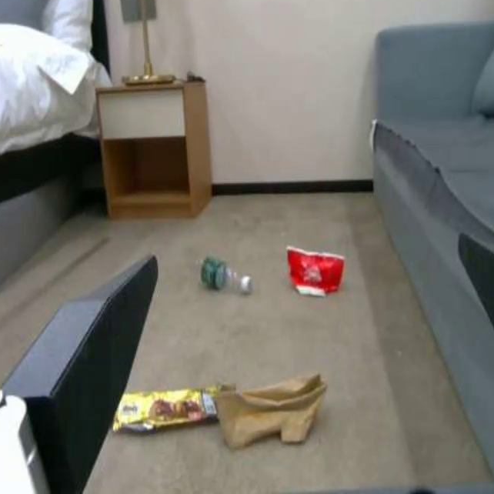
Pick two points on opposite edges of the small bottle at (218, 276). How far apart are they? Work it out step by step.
True size ~ 15.1 cm
Opposite edges: (201, 268), (250, 292)
Size in the image = sqrt((250 - 201)**2 + (292 - 268)**2) = 55 px
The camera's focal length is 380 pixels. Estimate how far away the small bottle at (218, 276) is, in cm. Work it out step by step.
Distance from the camera = focal length * true size / size in the image = 380 * 15.1 / 55 = 104.3 cm
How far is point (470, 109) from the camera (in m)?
1.573
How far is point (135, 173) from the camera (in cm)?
188.6
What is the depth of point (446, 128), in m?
1.148
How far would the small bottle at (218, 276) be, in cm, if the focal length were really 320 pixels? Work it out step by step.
Distance from the camera = focal length * true size / size in the image = 320 * 15.1 / 55 = 87.9 cm
